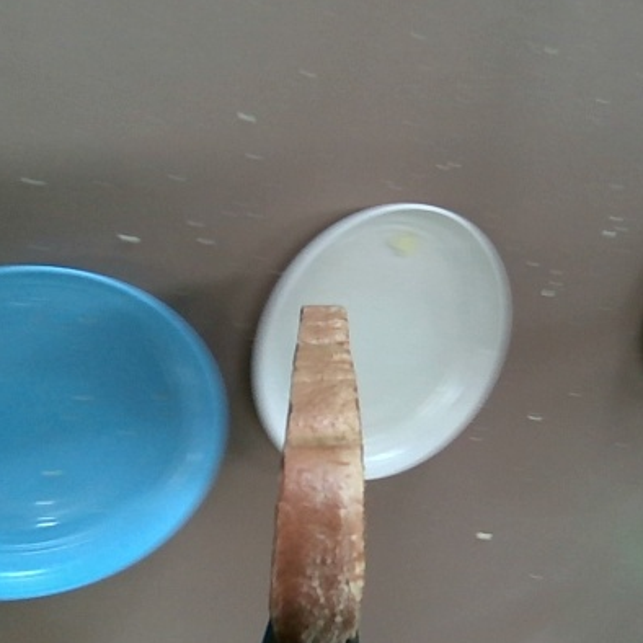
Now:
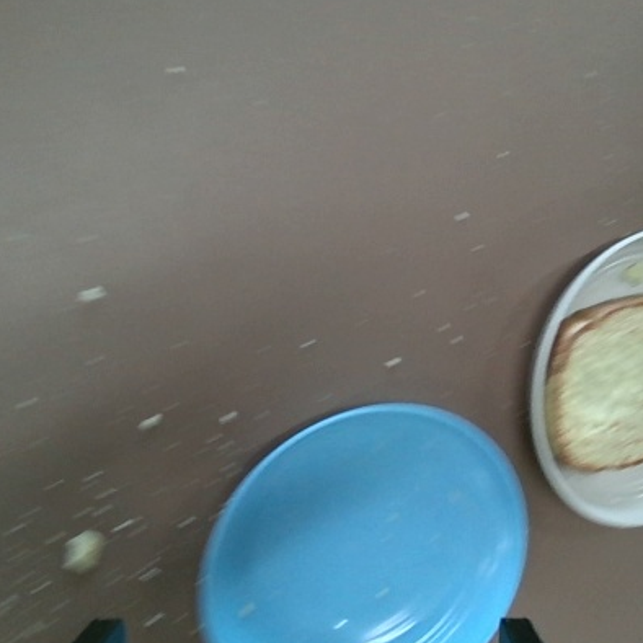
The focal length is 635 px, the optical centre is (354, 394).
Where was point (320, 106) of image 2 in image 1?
out of view
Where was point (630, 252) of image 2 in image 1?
[403, 222]
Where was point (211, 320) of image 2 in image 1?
out of view
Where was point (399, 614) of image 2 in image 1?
[64, 500]
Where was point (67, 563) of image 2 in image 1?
out of view
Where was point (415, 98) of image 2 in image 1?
out of view
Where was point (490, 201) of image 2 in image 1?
[280, 114]
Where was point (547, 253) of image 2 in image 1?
[324, 191]
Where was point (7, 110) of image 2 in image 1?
out of view
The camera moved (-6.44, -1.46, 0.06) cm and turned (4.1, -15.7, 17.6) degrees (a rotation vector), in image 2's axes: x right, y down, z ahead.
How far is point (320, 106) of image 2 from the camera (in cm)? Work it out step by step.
Same point in image 1: out of view, so can't triangulate
Depth by eye ≈ 32.5 cm
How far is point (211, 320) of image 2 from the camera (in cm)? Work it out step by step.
Same point in image 1: out of view, so can't triangulate
Depth by eye ≈ 32.8 cm
